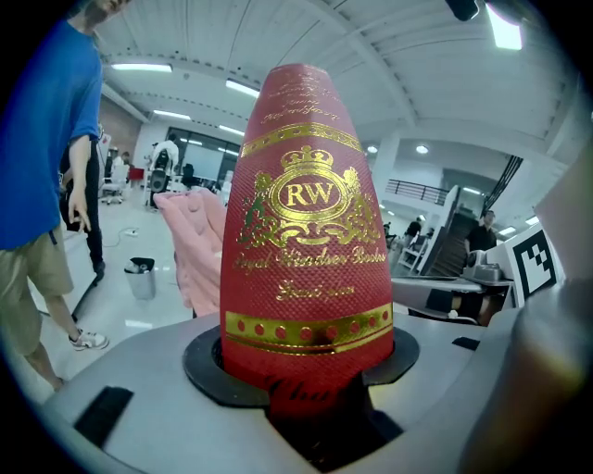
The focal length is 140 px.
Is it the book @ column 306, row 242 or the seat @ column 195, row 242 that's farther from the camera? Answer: the seat
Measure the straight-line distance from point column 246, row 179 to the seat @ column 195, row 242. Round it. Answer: 54 cm
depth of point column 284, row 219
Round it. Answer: 6 cm
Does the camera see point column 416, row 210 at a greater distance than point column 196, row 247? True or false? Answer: true
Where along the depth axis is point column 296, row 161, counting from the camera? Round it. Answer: 7 cm
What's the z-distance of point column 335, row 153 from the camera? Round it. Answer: 7 cm
